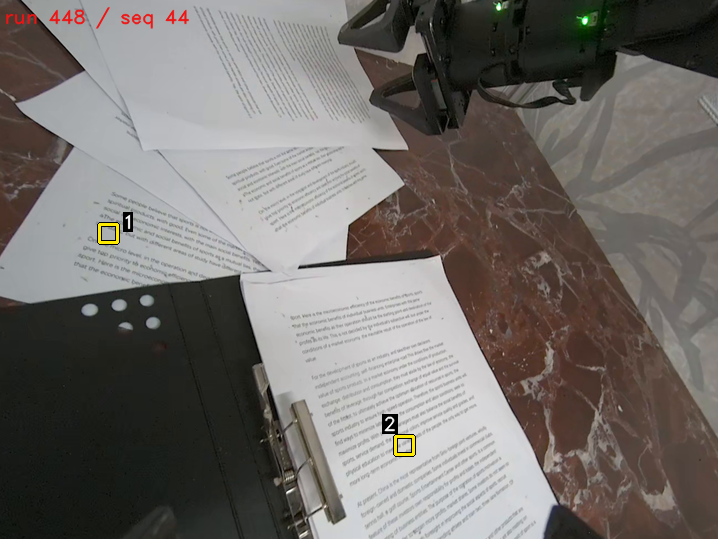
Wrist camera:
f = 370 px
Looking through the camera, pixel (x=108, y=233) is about 243 mm away.
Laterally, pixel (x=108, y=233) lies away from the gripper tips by 163 mm to the left.
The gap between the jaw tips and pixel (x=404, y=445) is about 192 mm.
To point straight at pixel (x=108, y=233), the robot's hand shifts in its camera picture up.
